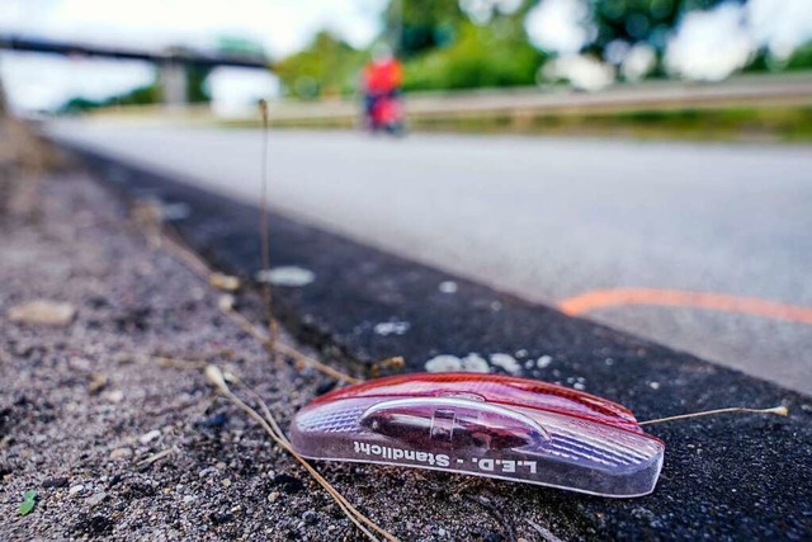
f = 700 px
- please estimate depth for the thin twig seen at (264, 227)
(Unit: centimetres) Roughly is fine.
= 23
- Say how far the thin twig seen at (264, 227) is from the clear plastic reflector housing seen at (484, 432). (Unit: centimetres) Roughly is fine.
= 9
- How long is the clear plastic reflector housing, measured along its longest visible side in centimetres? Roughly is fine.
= 10
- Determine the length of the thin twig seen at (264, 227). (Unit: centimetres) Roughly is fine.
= 8
